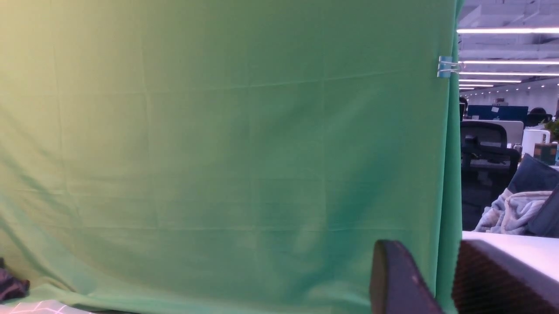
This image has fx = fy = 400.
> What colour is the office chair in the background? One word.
black
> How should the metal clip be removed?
squeeze its handles, then lift off
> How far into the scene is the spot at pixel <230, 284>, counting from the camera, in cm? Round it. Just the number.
74
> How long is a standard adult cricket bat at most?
A cricket bat can be at most 38 inches, or about 96.5 cm, long.
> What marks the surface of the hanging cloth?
faint crease lines
